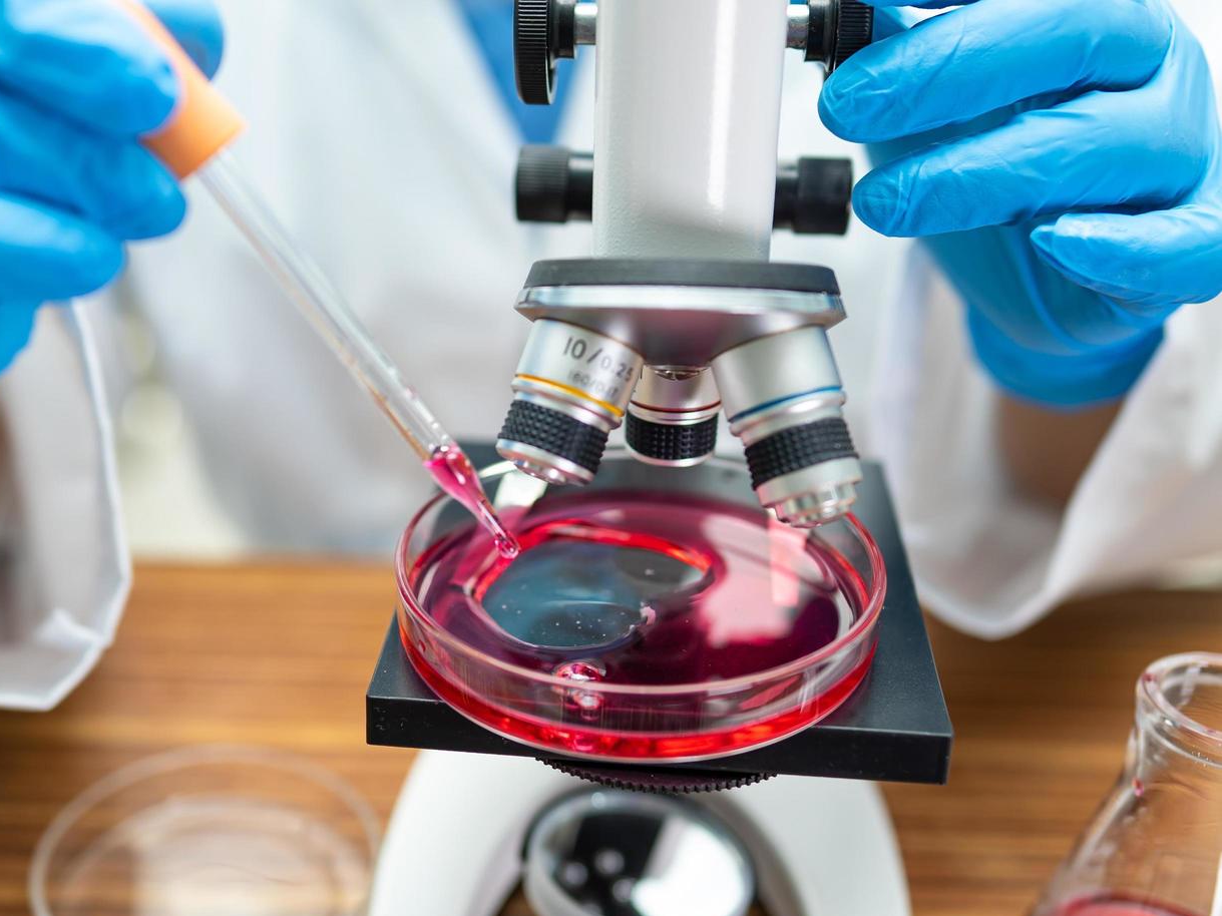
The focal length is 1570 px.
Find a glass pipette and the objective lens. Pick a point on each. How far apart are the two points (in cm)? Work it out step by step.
Glass pipette: at (349, 342), depth ≈ 34.0 cm
Objective lens: at (792, 426), depth ≈ 26.3 cm
Difference in the image plane ≈ 8.4 cm
Depth difference = 34.0 - 26.3 = 7.7 cm
Straight-line distance = √(difference in the image plane² + depth difference²) = √(8.4² + 7.7²) = 11.4 cm
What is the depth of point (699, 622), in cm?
30.6
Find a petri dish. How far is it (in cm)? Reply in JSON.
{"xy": [639, 612], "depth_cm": 30.9}
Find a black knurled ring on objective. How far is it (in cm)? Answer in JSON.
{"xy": [798, 449], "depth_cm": 26.3}
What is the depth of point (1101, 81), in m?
0.343
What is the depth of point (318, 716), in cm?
43.2
